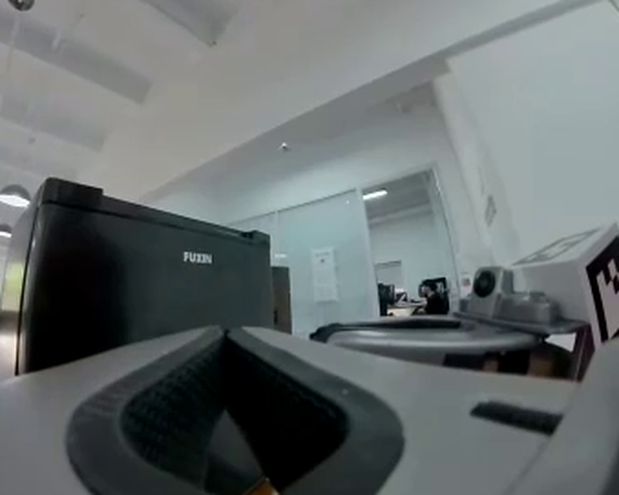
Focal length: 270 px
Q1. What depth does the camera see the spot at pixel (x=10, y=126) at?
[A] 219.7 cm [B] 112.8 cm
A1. A

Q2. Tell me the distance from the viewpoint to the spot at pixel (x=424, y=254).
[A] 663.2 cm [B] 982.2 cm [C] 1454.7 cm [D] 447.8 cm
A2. D

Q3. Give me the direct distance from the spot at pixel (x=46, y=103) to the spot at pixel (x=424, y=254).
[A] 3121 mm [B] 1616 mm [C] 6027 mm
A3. C

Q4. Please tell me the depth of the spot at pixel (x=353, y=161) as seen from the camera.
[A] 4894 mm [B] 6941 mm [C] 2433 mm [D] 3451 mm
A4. D

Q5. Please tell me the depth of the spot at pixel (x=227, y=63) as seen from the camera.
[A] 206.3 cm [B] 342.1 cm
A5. A

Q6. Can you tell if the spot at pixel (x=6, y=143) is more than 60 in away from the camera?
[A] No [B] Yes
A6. B

